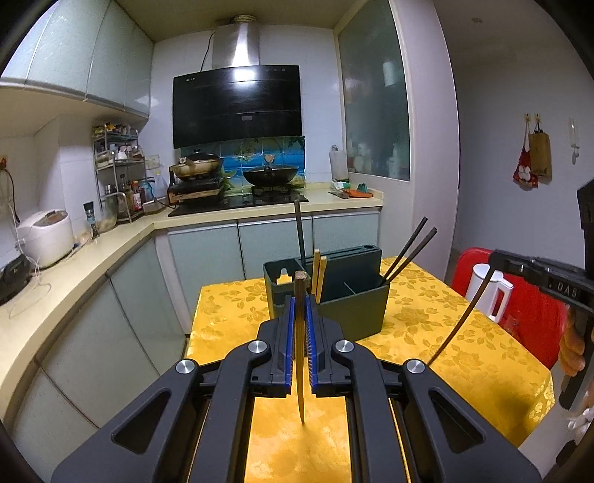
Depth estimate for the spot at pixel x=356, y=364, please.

68 mm

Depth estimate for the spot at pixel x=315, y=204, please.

1095 mm

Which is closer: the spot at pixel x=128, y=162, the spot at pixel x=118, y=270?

The spot at pixel x=118, y=270

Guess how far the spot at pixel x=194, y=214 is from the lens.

1032 mm

